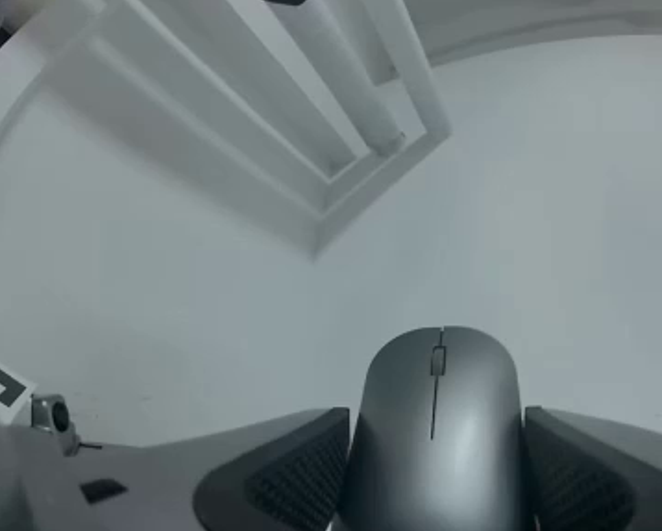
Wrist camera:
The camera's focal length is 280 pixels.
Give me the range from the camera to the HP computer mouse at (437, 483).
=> About 0.063 meters.
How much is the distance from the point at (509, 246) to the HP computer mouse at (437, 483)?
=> About 0.726 meters.
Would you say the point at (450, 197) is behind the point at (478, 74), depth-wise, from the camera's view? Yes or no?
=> No.
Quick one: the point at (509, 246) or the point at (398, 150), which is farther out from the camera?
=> The point at (398, 150).
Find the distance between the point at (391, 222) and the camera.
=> About 0.908 meters.
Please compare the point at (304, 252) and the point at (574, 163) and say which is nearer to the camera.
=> The point at (574, 163).
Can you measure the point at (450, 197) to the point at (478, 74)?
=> About 0.654 meters.
